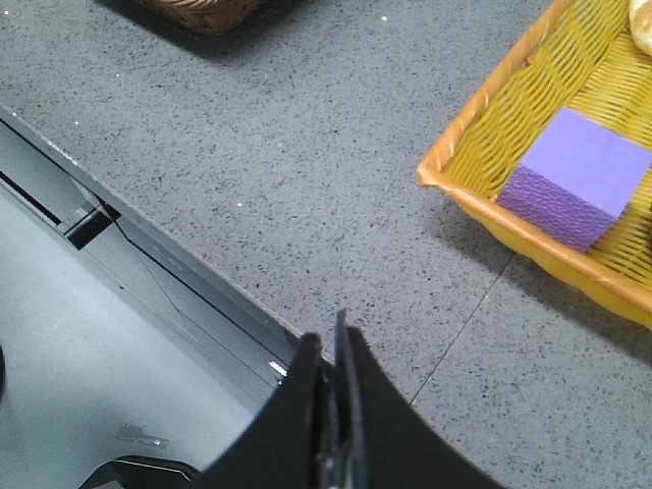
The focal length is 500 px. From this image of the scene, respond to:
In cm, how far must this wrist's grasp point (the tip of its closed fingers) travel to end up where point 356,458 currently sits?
4.7

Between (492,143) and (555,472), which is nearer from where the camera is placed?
(555,472)

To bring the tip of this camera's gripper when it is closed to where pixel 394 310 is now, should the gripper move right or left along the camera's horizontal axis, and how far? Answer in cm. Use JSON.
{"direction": "right", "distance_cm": 4.3}

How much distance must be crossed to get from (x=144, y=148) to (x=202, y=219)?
0.286 ft

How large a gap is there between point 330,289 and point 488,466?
135 millimetres

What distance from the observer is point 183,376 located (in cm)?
118.1

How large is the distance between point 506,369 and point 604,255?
10.1cm

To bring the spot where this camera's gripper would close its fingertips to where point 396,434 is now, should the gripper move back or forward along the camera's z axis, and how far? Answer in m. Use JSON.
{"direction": "back", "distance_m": 0.044}

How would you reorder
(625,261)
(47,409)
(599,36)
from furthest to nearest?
(47,409), (599,36), (625,261)

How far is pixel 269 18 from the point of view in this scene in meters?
0.480

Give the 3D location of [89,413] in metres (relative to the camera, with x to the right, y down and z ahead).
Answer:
(-0.530, 0.409, 1.148)

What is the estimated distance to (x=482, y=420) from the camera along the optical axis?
28.7 cm

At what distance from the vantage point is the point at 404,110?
0.414 m

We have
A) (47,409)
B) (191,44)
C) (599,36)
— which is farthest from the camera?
(47,409)

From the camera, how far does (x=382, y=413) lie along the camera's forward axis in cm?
7.8

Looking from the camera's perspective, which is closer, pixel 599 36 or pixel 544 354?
pixel 544 354

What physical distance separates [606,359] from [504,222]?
0.113 m

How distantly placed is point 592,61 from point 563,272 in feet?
0.754

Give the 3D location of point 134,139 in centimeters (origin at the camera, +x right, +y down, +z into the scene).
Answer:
(-15.1, -7.5, 40.4)

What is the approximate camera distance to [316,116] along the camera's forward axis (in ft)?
1.355

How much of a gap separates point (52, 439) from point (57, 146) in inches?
38.25

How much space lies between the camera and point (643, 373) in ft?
0.979

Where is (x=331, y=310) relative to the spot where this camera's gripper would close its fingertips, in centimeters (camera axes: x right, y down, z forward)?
(0.3, 1.8, 20.7)

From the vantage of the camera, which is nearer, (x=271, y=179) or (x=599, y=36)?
(x=271, y=179)

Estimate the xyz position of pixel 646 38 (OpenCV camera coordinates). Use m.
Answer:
(0.256, -0.154, 0.400)

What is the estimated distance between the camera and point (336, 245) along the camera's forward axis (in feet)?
1.145

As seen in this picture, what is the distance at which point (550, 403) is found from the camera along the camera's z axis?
11.44 inches
